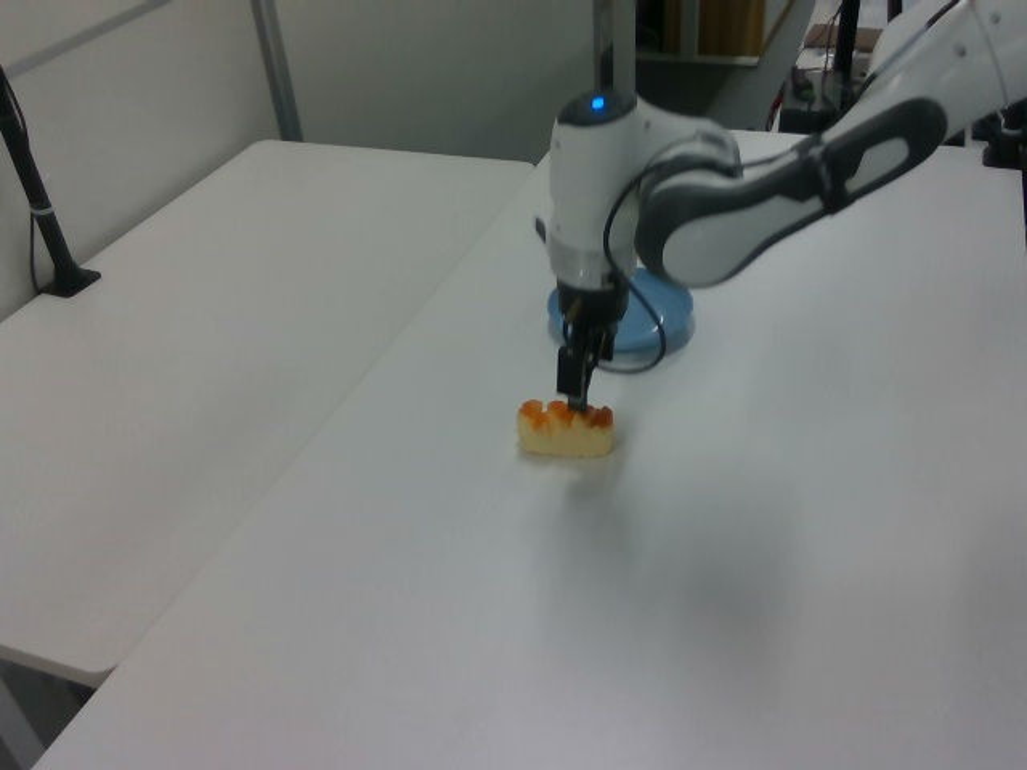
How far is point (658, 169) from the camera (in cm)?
85.1
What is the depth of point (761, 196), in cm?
78.5
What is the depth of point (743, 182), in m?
0.796
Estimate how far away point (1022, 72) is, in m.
0.756
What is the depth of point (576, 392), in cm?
100.5
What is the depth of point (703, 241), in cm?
79.8
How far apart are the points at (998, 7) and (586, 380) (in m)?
0.494
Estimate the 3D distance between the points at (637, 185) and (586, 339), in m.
0.179
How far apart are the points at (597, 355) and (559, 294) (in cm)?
7.9
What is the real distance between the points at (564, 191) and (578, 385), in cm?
21.1
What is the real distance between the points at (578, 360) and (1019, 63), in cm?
45.5
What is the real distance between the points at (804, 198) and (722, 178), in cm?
6.8
